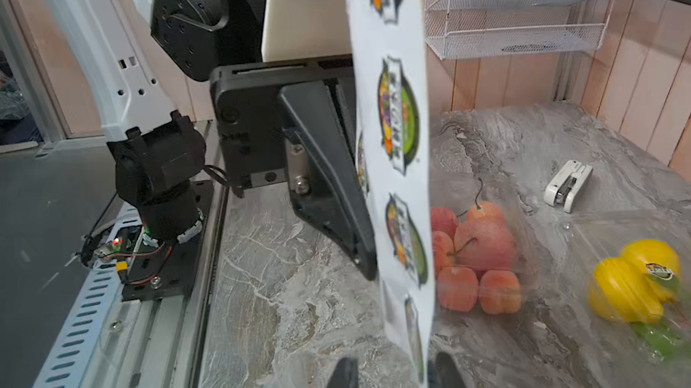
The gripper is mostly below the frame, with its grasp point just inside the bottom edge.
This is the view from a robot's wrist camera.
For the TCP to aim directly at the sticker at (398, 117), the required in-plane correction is 0.00 m to the left and 0.05 m up.
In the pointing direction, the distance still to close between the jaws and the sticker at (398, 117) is 0.03 m.
